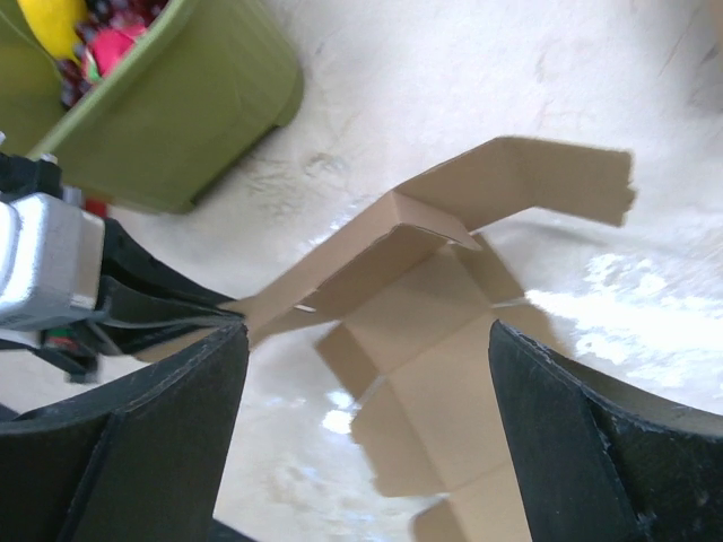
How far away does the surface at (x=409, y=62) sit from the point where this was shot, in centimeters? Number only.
40.4
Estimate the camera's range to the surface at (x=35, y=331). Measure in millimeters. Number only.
184
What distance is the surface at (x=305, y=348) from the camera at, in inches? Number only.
15.6
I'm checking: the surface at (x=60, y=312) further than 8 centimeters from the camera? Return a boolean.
True
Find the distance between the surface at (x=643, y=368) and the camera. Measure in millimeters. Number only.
292
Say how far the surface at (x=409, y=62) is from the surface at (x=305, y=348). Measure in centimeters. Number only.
27.6
